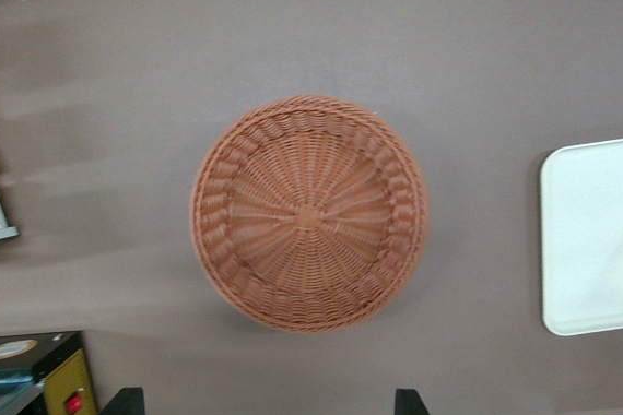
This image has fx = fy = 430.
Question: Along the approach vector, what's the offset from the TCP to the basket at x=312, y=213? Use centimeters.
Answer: 41.3 cm.

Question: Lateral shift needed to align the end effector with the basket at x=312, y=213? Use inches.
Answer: Right 1.0 in.

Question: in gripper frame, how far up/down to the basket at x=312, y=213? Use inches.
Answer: Up 1.8 in.

